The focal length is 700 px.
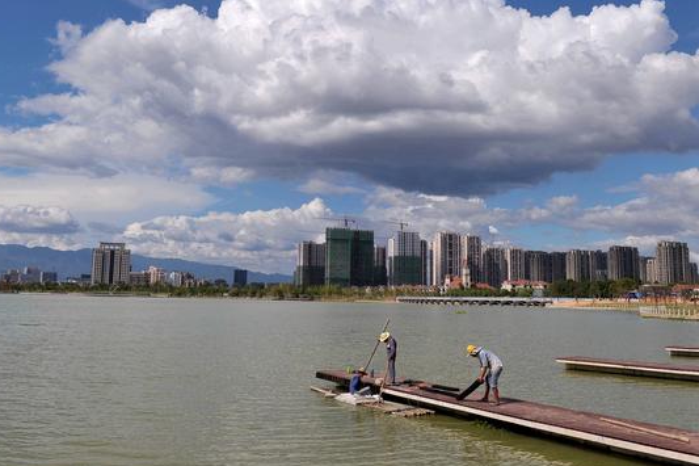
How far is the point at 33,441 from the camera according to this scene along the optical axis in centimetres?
2092

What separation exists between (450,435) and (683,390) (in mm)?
15272

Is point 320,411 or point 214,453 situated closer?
point 214,453

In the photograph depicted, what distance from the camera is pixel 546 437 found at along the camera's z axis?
825 inches

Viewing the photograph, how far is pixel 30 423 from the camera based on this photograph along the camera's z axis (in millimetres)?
23563

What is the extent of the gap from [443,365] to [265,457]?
1014 inches

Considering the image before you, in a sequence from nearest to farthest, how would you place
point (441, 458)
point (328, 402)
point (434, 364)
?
1. point (441, 458)
2. point (328, 402)
3. point (434, 364)

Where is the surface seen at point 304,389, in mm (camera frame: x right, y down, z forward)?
(-2010, 7060, 31770)

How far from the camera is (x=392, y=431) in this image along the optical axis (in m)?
22.5

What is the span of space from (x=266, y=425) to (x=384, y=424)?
12.9 feet

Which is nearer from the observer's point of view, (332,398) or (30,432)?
(30,432)

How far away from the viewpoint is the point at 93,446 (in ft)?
66.9

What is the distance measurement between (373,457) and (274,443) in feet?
11.1

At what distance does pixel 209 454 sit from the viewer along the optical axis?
64.0 ft

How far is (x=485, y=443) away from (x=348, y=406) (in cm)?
743

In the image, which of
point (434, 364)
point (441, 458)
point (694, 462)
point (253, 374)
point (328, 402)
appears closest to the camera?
point (694, 462)

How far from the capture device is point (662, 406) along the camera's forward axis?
27.4 metres

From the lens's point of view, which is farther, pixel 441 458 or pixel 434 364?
pixel 434 364

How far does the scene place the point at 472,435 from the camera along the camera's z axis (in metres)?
21.8

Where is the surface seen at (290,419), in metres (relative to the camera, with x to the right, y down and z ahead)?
(-2.06, 6.53, 24.69)

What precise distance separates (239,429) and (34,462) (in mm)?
6394

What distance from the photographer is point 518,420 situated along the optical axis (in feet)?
69.5

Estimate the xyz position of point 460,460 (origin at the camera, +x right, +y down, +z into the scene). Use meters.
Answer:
(2.96, 6.03, 18.73)
